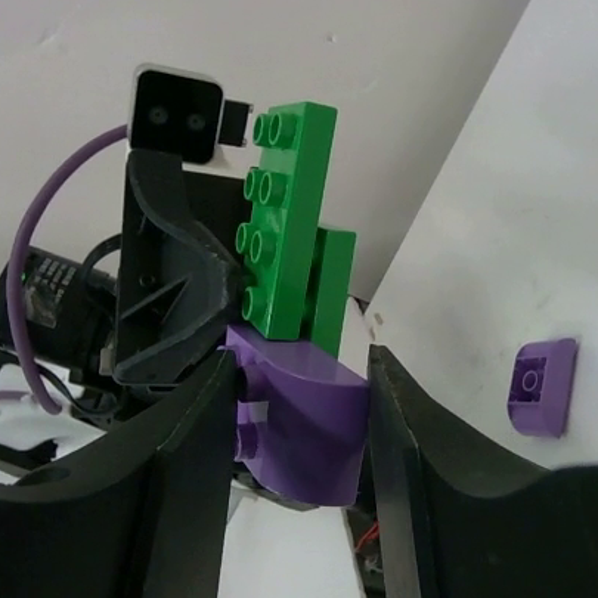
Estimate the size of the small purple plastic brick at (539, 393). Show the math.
Real span ≈ 5.8 cm
Opposite edges: (534, 434), (547, 342)
Span in the image = sqrt((547 - 534)^2 + (434 - 342)^2) = 93 px
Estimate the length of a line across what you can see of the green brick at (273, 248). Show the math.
Real span ≈ 6.2 cm
Opposite edges: (260, 331), (298, 104)
Span in the image = sqrt((298 - 260)^2 + (331 - 104)^2) = 230 px
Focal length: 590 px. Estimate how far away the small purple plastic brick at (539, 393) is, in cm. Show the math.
Distance from the camera = focal length * real span / span in the image = 590 * 5.8 / 93 = 36.8 cm
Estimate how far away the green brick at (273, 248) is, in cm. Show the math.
Distance from the camera = focal length * real span / span in the image = 590 * 6.2 / 230 = 15.9 cm
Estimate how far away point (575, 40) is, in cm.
49.8
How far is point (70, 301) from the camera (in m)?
0.298
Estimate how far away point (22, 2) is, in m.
0.599
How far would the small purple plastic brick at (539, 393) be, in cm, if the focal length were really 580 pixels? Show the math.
Distance from the camera = focal length * real span / span in the image = 580 * 5.8 / 93 = 36.2 cm
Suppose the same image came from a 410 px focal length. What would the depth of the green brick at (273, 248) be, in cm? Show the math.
Distance from the camera = focal length * real span / span in the image = 410 * 6.2 / 230 = 11.1 cm
